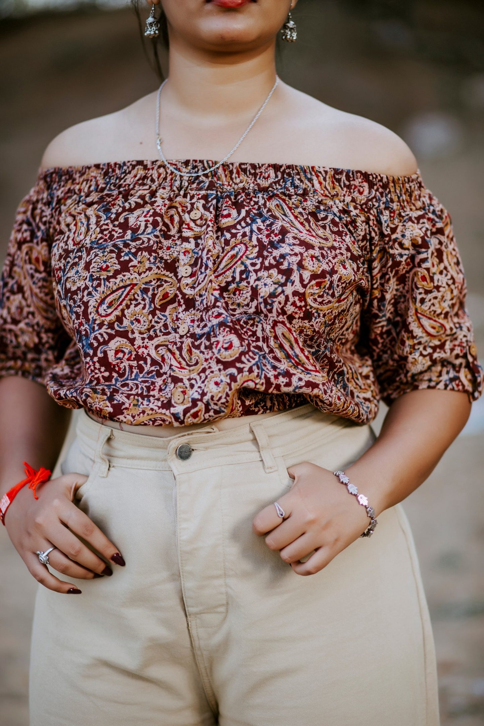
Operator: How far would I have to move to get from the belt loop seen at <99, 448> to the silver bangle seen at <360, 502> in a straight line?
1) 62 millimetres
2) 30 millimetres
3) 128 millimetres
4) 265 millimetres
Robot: 4
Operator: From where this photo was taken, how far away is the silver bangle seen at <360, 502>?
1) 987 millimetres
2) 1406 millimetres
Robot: 1
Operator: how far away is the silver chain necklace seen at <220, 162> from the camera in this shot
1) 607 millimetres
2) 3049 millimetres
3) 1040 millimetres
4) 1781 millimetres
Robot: 3
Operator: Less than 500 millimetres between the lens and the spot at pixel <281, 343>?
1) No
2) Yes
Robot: 1
